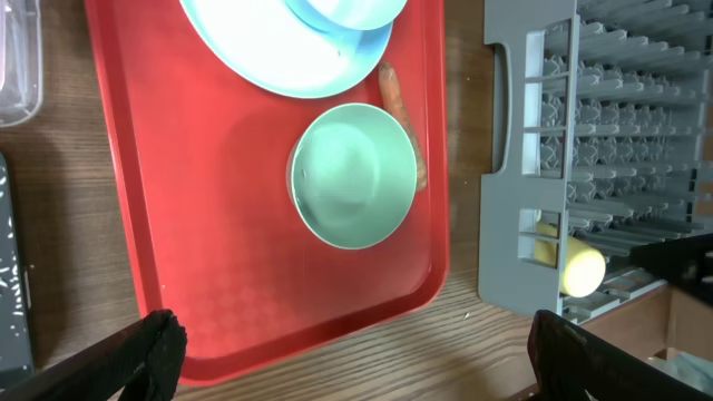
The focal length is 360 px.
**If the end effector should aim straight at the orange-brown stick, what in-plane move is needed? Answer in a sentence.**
You'd go 3.1 centimetres to the right and 1.9 centimetres up.

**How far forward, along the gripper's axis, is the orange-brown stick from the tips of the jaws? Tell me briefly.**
28.1 centimetres ahead.

